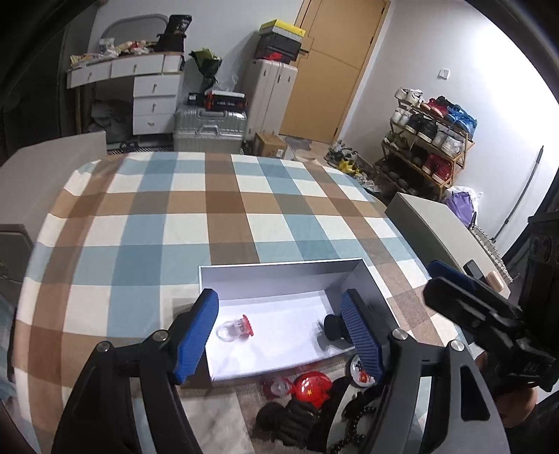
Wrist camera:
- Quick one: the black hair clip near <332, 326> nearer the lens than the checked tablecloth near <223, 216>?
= yep
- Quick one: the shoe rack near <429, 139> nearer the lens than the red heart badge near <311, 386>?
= nope
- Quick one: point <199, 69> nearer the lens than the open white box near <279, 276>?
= nope
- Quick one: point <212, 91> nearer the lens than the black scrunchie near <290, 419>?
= nope
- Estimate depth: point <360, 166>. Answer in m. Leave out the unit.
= 1.882
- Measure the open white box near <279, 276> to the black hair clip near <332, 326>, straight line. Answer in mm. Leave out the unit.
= 79
